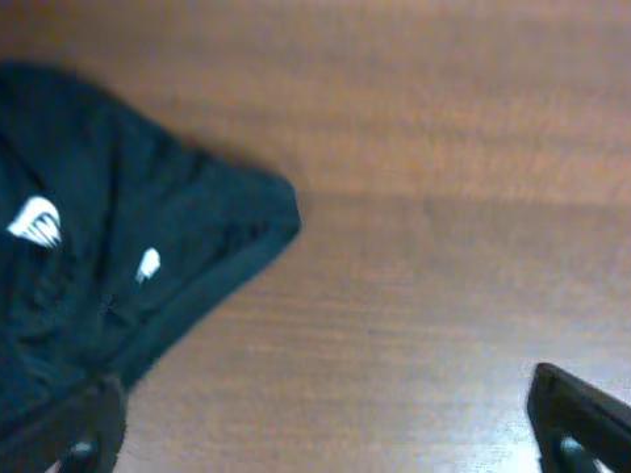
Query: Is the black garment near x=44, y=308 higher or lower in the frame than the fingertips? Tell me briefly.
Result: The black garment near x=44, y=308 is higher in the frame.
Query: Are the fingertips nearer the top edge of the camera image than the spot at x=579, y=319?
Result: No.
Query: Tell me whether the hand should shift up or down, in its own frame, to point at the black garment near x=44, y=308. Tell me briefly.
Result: Move the gripper down.
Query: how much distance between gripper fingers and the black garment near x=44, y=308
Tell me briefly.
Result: The fingertips are 20.6 cm from the black garment.
